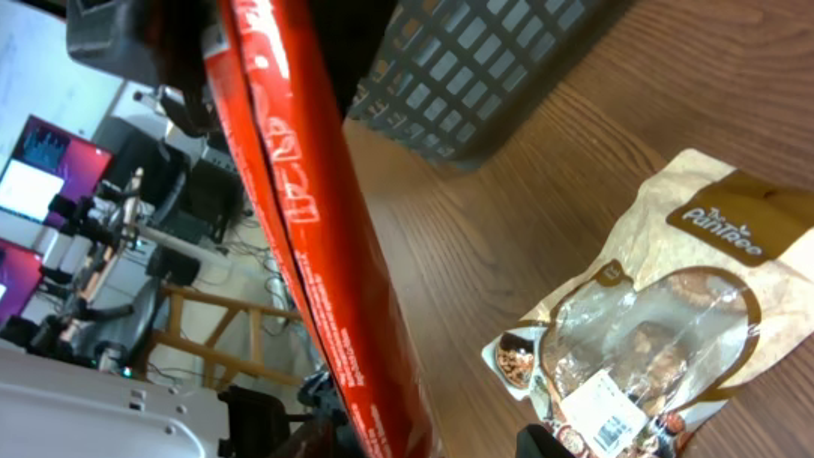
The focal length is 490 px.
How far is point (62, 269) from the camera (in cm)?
236.5
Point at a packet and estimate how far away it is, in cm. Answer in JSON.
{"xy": [738, 260], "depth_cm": 28.4}
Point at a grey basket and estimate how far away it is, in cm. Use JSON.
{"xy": [478, 54], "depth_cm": 43.4}
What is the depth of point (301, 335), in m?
2.387
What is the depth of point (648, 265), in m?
0.328
